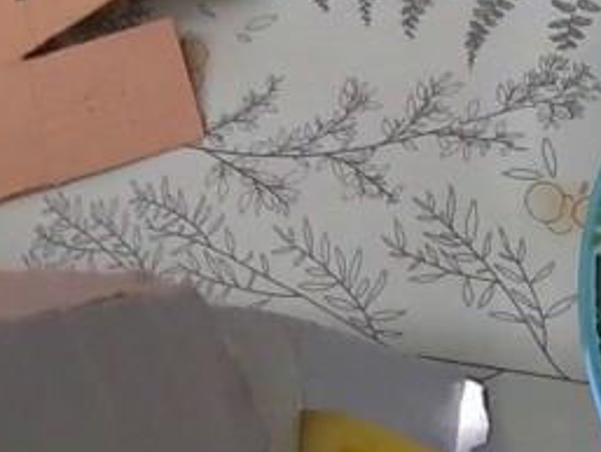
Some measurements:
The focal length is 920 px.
| distance from camera to pixel column 527, row 29 | 22.4 cm |
| pixel column 253, row 31 distance to camera | 24.9 cm |
| pixel column 464, row 418 camera depth | 20.7 cm |
